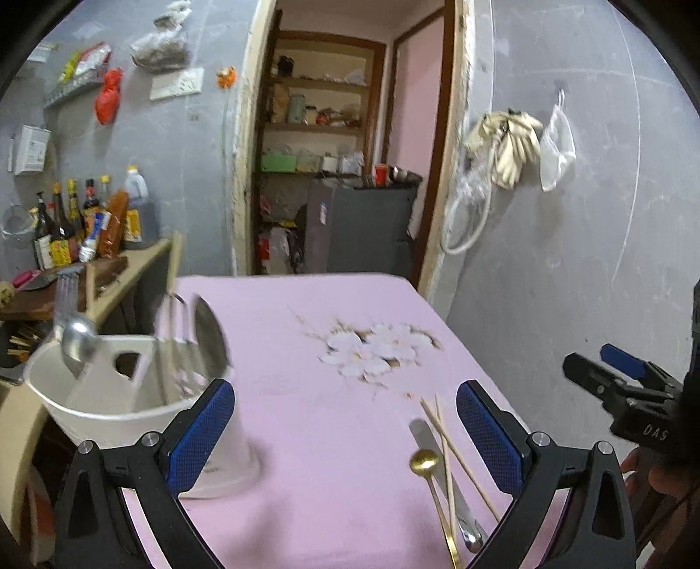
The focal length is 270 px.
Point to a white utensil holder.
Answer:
(131, 394)

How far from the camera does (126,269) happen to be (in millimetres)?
495

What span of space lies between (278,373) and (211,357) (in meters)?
0.17

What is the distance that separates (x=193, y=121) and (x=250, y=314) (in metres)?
0.64

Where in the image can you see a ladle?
[79,339]

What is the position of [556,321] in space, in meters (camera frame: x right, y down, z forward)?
(0.589, 0.044, 0.583)

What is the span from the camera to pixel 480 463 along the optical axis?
0.22 m

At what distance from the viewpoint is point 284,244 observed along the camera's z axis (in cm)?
170.3

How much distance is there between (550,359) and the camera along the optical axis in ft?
1.96

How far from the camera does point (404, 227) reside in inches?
51.78

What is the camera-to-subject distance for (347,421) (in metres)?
0.27

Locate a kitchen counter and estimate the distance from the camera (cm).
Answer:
(145,258), 56.3 cm

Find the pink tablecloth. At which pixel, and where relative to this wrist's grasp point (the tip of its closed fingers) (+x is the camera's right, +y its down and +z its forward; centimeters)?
(306, 372), offset (-4.7, 4.8, 19.4)

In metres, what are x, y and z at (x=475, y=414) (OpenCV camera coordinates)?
(0.048, 0.040, 0.086)

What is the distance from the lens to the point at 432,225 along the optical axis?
0.97m

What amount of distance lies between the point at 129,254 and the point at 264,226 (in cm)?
123.2

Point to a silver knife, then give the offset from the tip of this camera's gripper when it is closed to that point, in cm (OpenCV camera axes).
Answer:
[442, 473], offset (9.4, 12.8, 8.1)

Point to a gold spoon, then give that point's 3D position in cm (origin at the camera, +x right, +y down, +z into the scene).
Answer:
(423, 462), at (7.5, 15.0, 21.8)

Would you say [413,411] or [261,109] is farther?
[261,109]

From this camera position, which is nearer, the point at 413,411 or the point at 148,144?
the point at 413,411

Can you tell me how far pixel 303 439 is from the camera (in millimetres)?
241

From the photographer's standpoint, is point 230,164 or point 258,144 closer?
point 230,164

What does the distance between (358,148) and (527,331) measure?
1.85 metres
